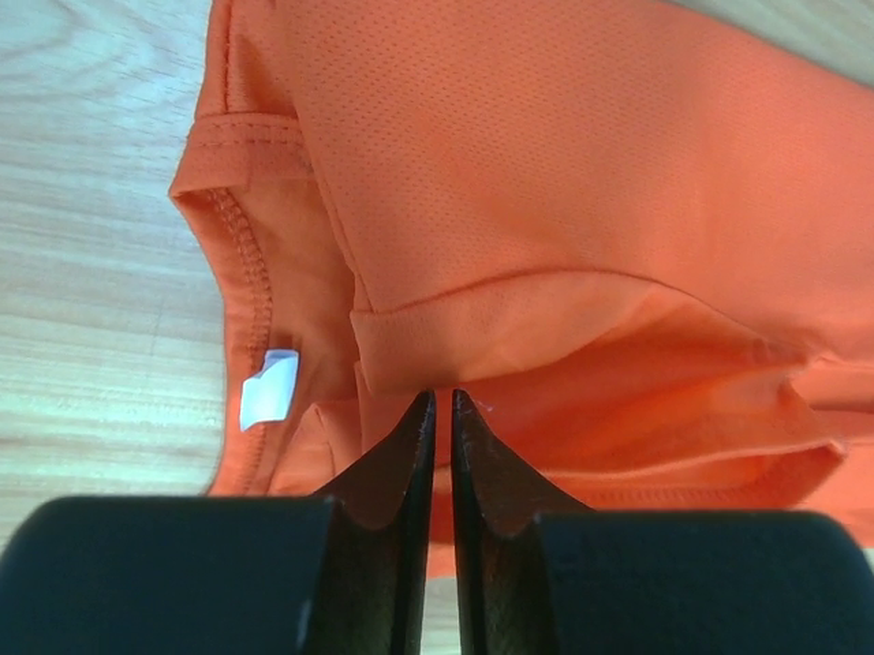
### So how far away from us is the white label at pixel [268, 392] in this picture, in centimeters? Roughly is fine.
I'd estimate 16 cm.

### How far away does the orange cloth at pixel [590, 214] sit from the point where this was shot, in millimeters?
It's about 152 mm away.

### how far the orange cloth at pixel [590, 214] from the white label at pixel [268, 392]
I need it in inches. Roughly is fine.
4 in or so.

